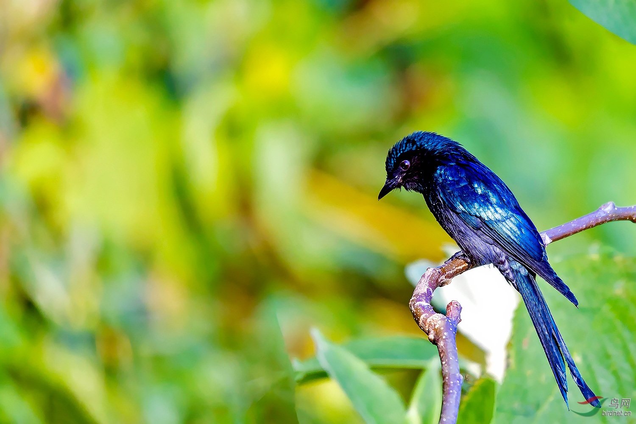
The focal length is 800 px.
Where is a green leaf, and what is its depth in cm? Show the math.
Location: (377, 355)
Edges: (294, 367), (434, 346)
Size in the image = √((434 - 294)² + (367 - 346)²) = 142 px
Actual size ≈ 11.9 cm
Depth = focal length · actual size / size in the image = 800 · 11.9 / 142 = 67.0 cm
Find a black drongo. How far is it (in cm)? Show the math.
Location: (484, 229)
Edges: (412, 133), (599, 406)
Size in the image = √((599 - 412)² + (406 - 133)²) = 331 px
Actual size ≈ 21.1 cm
Depth = focal length · actual size / size in the image = 800 · 21.1 / 331 = 51.0 cm
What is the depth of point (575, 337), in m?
0.554
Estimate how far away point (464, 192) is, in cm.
51.5
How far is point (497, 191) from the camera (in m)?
0.504
